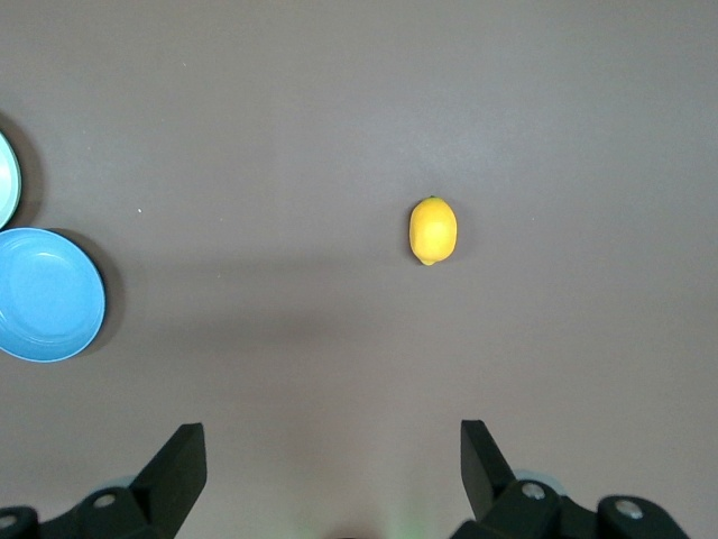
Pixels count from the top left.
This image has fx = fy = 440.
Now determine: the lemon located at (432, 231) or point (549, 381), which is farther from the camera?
point (549, 381)

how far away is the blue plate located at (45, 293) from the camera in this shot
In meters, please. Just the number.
0.626

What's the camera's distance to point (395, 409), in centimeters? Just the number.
66.1

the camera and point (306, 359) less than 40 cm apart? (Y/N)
N.

